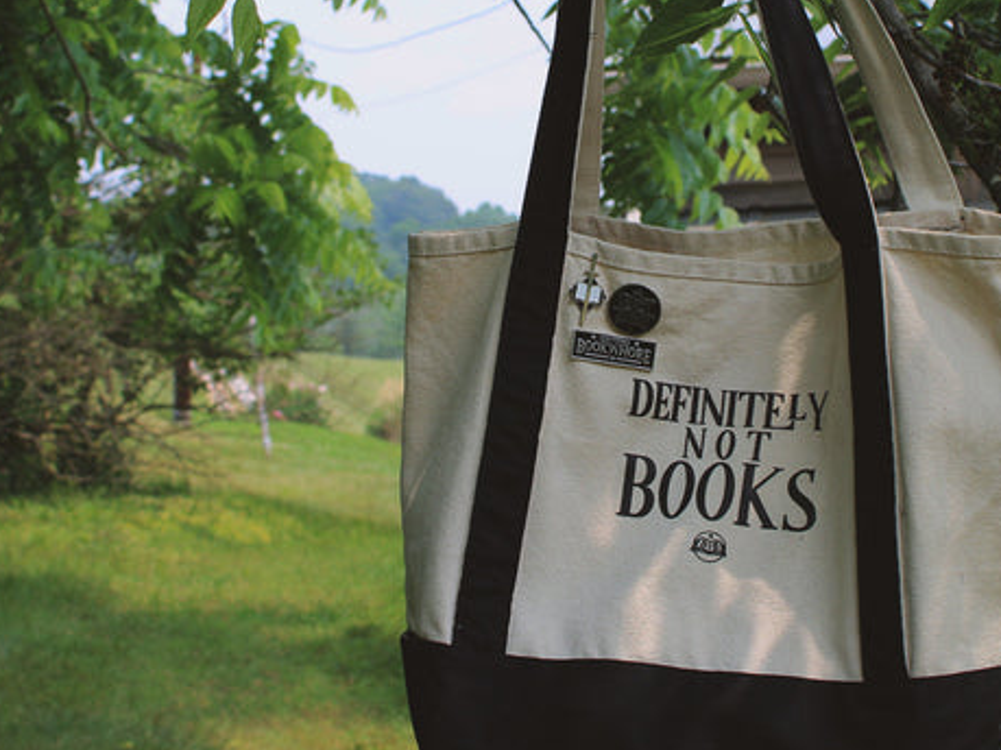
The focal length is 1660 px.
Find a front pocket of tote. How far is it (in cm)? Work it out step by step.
Location: (696, 476)
Edges: (674, 663), (722, 262)
Size in the image = √((722 - 674)² + (663 - 262)²) = 404 px
Physical size ≈ 24.3 cm
Depth = focal length × physical size / size in the image = 1660 × 24.3 / 404 = 99.8 cm
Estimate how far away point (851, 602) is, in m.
0.974
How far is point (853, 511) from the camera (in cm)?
98.0
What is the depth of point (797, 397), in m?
1.004
